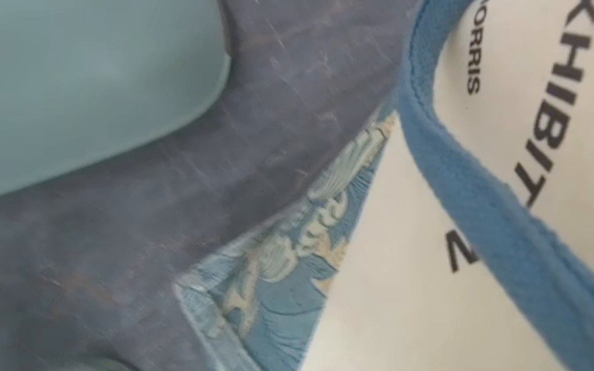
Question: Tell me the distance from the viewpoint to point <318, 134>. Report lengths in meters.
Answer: 0.302 meters

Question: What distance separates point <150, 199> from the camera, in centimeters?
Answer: 31.5 centimeters

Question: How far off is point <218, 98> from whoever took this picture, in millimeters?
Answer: 318 millimeters

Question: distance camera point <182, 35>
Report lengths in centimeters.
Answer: 24.9 centimeters

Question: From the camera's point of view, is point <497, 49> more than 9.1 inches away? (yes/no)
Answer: No

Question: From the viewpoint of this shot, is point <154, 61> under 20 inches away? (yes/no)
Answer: Yes

